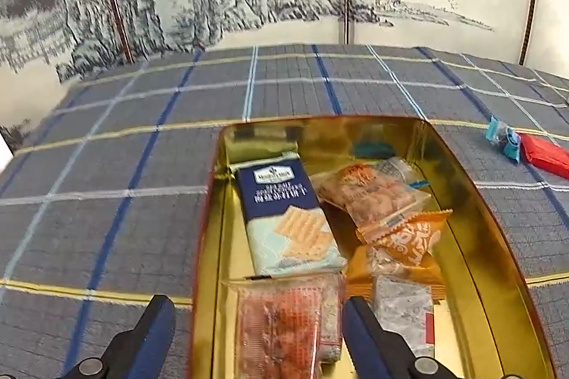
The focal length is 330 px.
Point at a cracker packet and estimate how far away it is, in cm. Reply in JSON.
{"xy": [289, 232], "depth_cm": 21.4}
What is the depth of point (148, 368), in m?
0.080
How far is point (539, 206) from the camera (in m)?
0.230
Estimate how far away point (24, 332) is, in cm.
19.2
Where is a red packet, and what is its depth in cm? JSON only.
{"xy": [536, 148], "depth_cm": 27.0}
